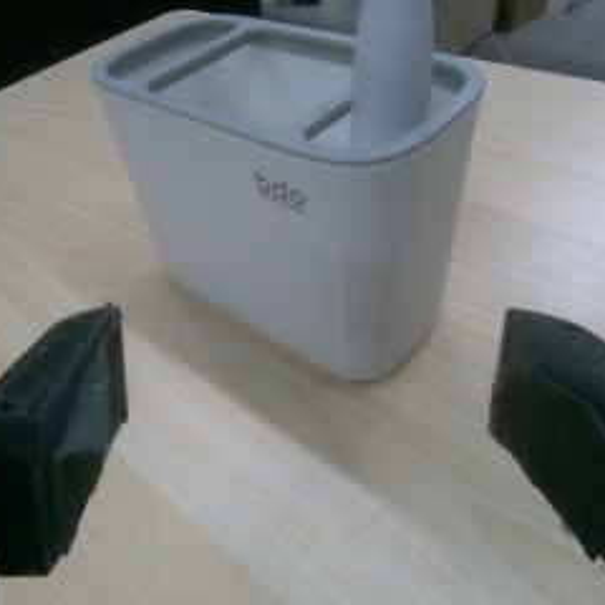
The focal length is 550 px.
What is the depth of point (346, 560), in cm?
18.8
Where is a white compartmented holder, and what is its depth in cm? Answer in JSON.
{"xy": [301, 223], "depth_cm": 17.9}
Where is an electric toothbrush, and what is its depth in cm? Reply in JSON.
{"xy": [394, 31], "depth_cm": 15.1}
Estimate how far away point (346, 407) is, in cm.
23.0
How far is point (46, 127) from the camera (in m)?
0.44
